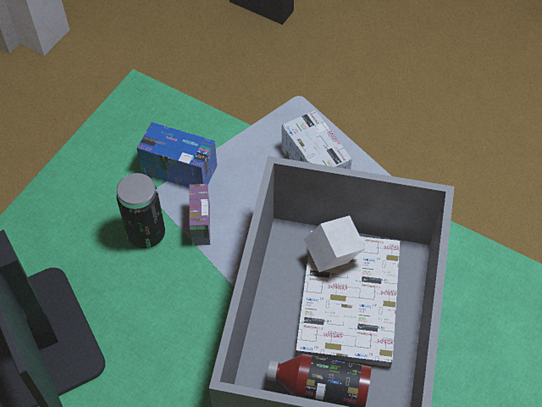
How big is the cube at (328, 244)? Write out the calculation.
Actual size: about 8.5 cm
Edge pixels: (310, 254), (357, 231)
Apparent size = sqrt((357 - 310)^2 + (254 - 231)^2) = 52 px
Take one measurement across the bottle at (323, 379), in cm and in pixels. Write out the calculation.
Actual size: about 15.3 cm
Edge pixels: (269, 369), (368, 388)
Apparent size = sqrt((368 - 269)^2 + (388 - 369)^2) = 101 px
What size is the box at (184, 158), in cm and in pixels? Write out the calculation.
Actual size: about 14.4 cm
Edge pixels: (138, 145), (215, 168)
Apparent size = sqrt((215 - 138)^2 + (168 - 145)^2) = 80 px
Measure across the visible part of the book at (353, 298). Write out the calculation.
Actual size: about 15.2 cm
Edge pixels: (303, 292), (395, 304)
Apparent size = sqrt((395 - 303)^2 + (304 - 292)^2) = 93 px
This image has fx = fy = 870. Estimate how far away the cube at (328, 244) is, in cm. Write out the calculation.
Depth = focal length * actual size / apparent size = 870 * 8.5 / 52 = 142.2 cm
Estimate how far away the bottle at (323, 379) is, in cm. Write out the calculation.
Depth = focal length * actual size / apparent size = 870 * 15.3 / 101 = 131.8 cm
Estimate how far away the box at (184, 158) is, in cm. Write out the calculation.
Depth = focal length * actual size / apparent size = 870 * 14.4 / 80 = 156.6 cm
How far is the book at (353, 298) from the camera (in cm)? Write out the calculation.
Depth = focal length * actual size / apparent size = 870 * 15.2 / 93 = 142.2 cm
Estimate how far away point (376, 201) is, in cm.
142.1
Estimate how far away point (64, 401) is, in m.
1.35
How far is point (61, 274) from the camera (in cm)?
146.4
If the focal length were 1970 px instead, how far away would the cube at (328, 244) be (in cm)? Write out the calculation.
Depth = focal length * actual size / apparent size = 1970 * 8.5 / 52 = 322.0 cm
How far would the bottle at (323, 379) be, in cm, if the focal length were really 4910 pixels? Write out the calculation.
Depth = focal length * actual size / apparent size = 4910 * 15.3 / 101 = 743.8 cm
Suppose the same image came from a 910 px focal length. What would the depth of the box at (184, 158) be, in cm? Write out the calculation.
Depth = focal length * actual size / apparent size = 910 * 14.4 / 80 = 163.8 cm
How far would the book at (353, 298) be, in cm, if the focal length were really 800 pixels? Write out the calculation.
Depth = focal length * actual size / apparent size = 800 * 15.2 / 93 = 130.8 cm
